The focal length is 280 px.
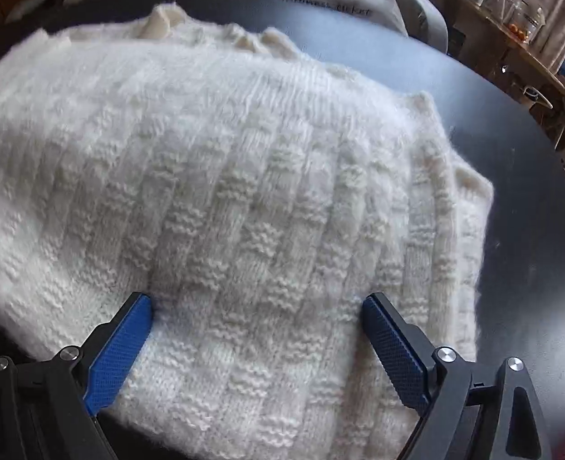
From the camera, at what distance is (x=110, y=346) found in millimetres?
74

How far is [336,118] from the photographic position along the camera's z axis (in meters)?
0.138

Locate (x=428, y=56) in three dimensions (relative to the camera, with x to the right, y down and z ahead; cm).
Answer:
(19.6, -21.9, 27.3)

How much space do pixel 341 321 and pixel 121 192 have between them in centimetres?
11.6

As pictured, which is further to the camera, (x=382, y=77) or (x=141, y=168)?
(x=382, y=77)

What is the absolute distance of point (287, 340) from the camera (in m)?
0.110

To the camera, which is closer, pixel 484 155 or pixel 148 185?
pixel 148 185

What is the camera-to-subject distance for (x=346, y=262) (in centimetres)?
11.8

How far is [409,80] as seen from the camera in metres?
0.234

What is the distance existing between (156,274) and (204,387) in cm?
5.3

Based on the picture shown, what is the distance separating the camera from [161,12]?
0.612 feet

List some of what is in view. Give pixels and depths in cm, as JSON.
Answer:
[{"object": "sweater", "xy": [192, 188], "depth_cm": 11.6}]

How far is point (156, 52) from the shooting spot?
0.484ft

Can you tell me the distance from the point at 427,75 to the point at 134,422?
0.380 meters

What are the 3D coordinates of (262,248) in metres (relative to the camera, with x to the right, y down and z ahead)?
(-0.008, 0.008, 0.115)

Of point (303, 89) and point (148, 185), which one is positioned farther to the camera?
point (303, 89)

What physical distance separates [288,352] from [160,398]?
0.059 m

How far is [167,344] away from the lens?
10.6cm
